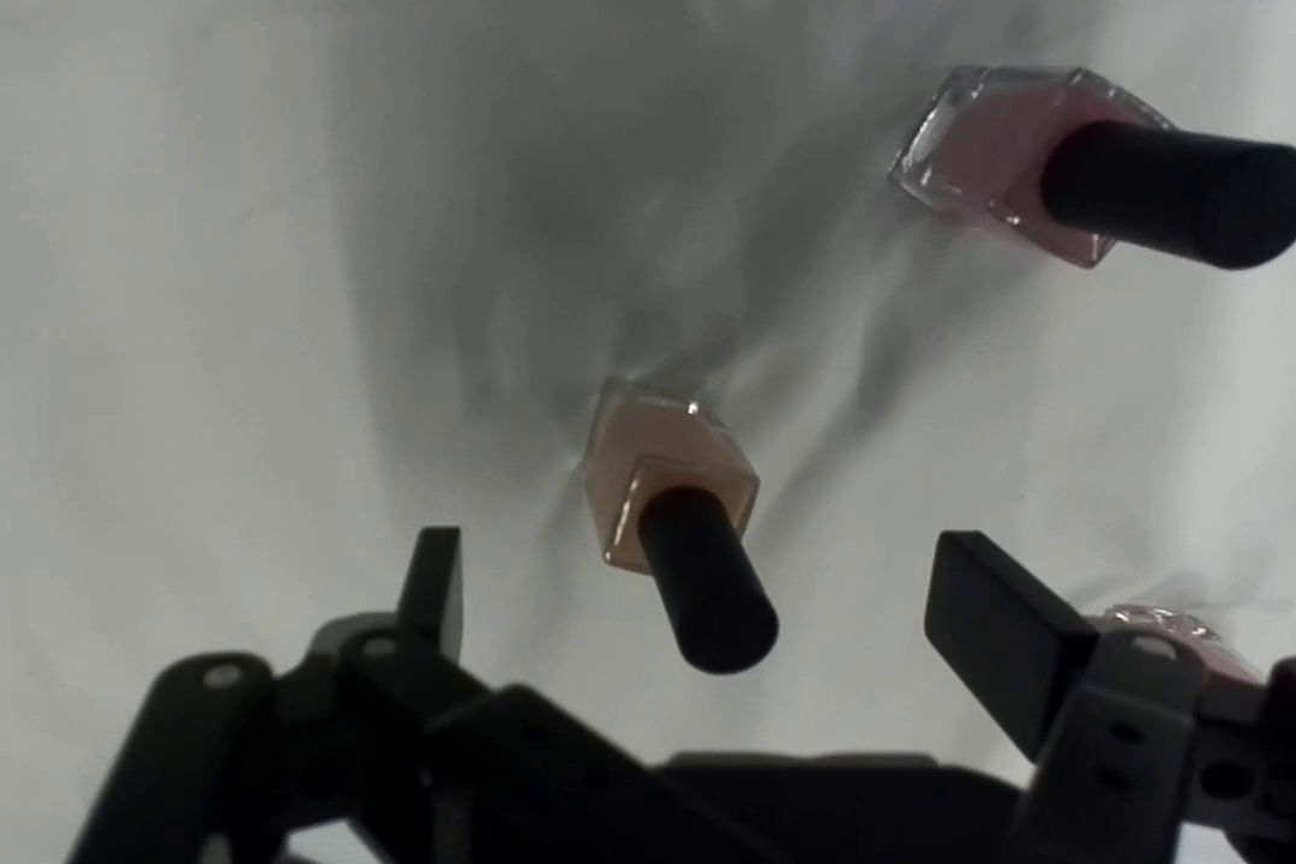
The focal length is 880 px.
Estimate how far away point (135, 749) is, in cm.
9.5
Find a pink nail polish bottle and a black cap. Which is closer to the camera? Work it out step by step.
Pink nail polish bottle: pixel (1043, 154), depth ≈ 15.3 cm
Black cap: pixel (1187, 193), depth ≈ 12.6 cm
Compare the depths: 12.6 < 15.3
Closer to the camera: black cap
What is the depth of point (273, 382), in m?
0.208
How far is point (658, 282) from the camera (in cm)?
20.3
